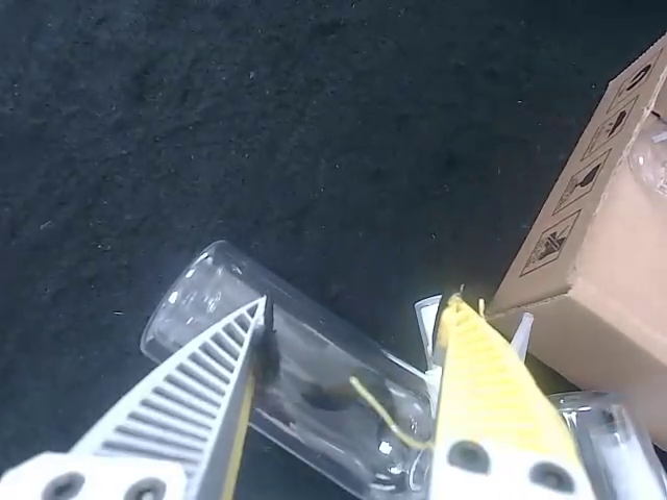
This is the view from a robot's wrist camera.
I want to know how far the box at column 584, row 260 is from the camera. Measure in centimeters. 14.2
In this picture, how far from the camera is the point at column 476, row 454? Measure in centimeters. 7.8
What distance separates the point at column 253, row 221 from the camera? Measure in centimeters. 18.2
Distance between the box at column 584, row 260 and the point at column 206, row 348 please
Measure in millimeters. 112
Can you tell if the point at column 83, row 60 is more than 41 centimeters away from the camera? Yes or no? No.
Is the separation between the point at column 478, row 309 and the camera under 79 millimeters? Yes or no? No.
